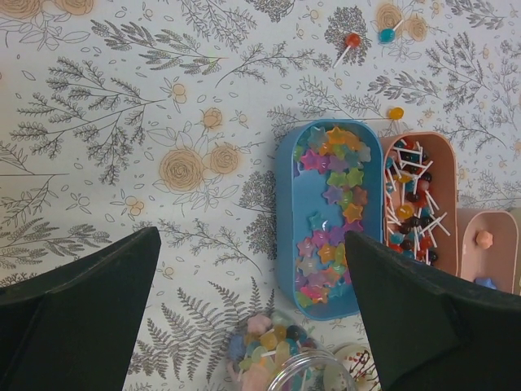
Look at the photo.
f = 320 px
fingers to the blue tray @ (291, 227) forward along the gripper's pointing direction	8.1cm
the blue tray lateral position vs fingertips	right: 3.4cm
